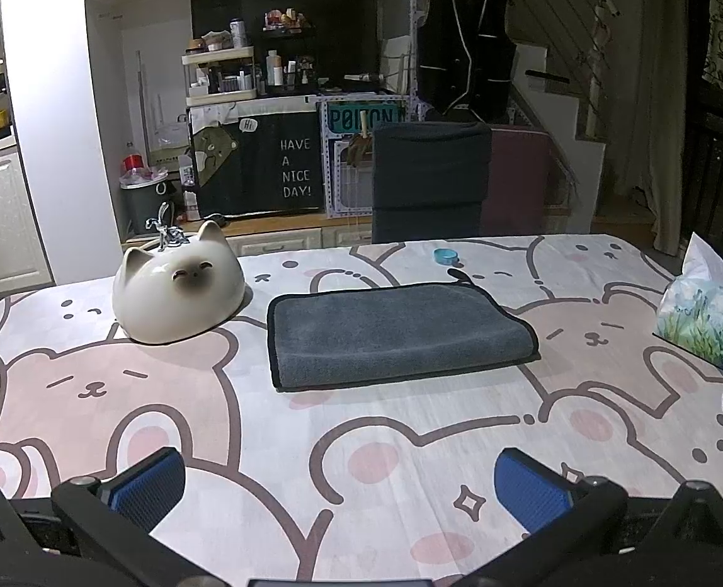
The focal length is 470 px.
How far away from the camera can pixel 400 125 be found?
1310mm

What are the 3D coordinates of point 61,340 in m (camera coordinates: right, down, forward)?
(-0.411, 0.055, 0.550)

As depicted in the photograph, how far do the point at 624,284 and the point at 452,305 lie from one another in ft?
1.08

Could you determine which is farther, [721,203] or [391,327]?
[721,203]

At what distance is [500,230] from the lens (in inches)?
87.31

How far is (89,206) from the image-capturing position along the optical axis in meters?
1.97

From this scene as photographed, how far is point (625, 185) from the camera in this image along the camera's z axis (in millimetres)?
2903

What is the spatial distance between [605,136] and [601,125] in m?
0.17

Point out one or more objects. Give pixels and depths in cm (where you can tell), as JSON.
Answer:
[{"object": "tissue pack", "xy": [719, 320], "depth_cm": 48.7}, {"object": "grey towel", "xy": [397, 334], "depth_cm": 54.5}, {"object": "dark chair", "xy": [429, 178], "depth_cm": 138.5}, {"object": "white cat-shaped ceramic bowl", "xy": [180, 293], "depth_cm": 53.1}, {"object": "table", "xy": [277, 450], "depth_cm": 40.5}, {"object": "small blue ring", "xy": [446, 255]}]

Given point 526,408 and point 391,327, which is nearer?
point 526,408

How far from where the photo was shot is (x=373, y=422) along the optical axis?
0.44 metres

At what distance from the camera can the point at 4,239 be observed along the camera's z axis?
1.93m

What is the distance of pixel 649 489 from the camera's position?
1.151ft

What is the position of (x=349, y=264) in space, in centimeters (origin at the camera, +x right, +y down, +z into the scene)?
(-1.9, -4.5, 73.0)

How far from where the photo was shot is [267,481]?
37.3 cm

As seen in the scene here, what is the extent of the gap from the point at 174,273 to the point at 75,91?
71.39 inches

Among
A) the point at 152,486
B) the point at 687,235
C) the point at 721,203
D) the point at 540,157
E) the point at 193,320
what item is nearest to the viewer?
the point at 152,486

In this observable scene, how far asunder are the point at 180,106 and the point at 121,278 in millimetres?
2093
